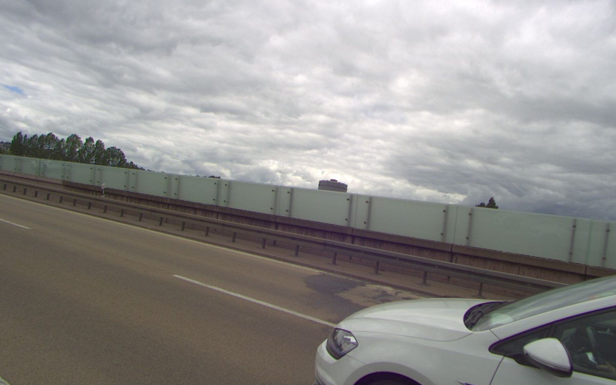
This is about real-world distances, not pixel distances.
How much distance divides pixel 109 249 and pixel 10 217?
5625 mm

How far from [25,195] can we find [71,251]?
17.2 metres

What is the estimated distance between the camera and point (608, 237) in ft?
26.9

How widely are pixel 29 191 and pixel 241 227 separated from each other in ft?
61.3

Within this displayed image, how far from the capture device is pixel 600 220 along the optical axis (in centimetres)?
827

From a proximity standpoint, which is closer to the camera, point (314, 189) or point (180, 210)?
point (314, 189)

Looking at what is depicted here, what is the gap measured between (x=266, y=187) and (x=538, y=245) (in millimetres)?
8622

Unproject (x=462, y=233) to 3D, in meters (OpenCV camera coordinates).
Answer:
(4.05, 1.03, 10.03)

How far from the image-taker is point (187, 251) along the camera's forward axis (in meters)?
10.5

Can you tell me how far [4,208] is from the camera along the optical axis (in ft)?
50.4

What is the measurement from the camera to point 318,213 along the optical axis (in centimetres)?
1274

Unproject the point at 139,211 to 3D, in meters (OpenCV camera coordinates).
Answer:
(-6.59, 0.73, 16.00)

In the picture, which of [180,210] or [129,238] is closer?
[129,238]

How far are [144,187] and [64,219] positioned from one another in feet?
13.9

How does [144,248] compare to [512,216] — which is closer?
[512,216]

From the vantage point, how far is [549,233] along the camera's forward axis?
8876 millimetres

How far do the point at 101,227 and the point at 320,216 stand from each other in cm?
715

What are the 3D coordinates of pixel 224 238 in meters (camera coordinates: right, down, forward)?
(-2.97, 1.59, 14.30)

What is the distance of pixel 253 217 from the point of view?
46.4ft

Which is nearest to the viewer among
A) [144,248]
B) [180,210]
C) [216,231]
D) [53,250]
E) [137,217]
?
[53,250]

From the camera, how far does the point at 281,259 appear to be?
11.0 meters

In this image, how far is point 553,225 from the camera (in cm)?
886

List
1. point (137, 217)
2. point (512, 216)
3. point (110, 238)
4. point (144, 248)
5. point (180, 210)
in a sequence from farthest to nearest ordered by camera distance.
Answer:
point (137, 217) → point (180, 210) → point (110, 238) → point (144, 248) → point (512, 216)
